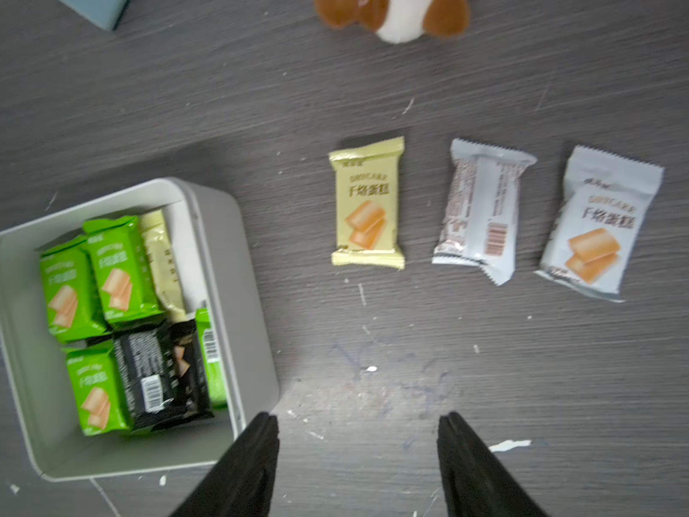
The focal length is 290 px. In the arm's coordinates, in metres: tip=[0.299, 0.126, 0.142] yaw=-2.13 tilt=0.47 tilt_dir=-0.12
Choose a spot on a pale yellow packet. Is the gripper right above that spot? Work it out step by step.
Pale yellow packet: pixel (161, 260)
Where the gripper would land: (405, 323)
Gap right in the picture: about -0.201 m
Gap up in the picture: about 0.044 m
Picture right, in the arm's axes = (cos(yaw), sin(yaw)) = (cos(-2.13), sin(-2.13)) = (-0.531, -0.848)
Picture up, in the arm's axes = (-sin(yaw), cos(yaw)) = (0.848, -0.531)
Move = gap right * picture right + gap up * picture up = -0.201 * (-0.531, -0.848) + 0.044 * (0.848, -0.531) = (0.144, 0.147) m
Target = tip + move = (0.299, 0.126) + (0.144, 0.147) = (0.443, 0.273) m
Length of the move = sqrt(0.144^2 + 0.147^2) = 0.206 m
Lined up (within 0.02 m)? 0.206 >= 0.02, so no
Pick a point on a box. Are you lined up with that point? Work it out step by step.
Box: pixel (233, 277)
Where the gripper would land: (405, 323)
Gap right in the picture: about -0.124 m
Gap up in the picture: about 0.034 m
Picture right, in the arm's axes = (cos(yaw), sin(yaw)) = (cos(-2.13), sin(-2.13)) = (-0.531, -0.848)
Picture up, in the arm's axes = (-sin(yaw), cos(yaw)) = (0.848, -0.531)
Move = gap right * picture right + gap up * picture up = -0.124 * (-0.531, -0.848) + 0.034 * (0.848, -0.531) = (0.095, 0.087) m
Target = tip + move = (0.299, 0.126) + (0.095, 0.087) = (0.394, 0.213) m
Length of the move = sqrt(0.095^2 + 0.087^2) = 0.129 m
Lined up (within 0.02 m)? 0.129 >= 0.02, so no
